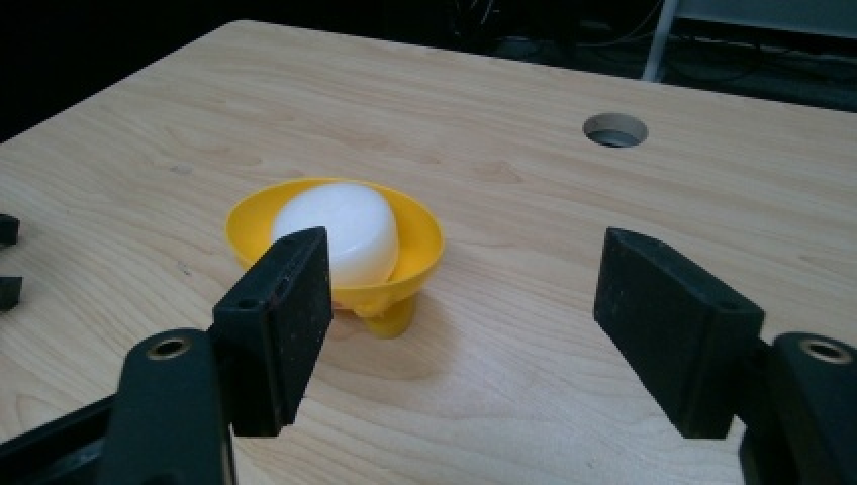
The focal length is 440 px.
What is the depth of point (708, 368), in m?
0.070
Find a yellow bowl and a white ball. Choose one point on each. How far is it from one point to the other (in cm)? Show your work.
Yellow bowl: at (378, 302), depth ≈ 21.1 cm
White ball: at (344, 207), depth ≈ 22.8 cm
Gap across the image ≈ 5.1 cm
Depth gap = 22.8 - 21.1 = 1.7 cm
Total distance = sqrt(gap across the image^2 + depth gap^2) = sqrt(5.1^2 + 1.7^2) = 5.4 cm
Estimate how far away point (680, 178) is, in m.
0.310
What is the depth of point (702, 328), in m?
0.070
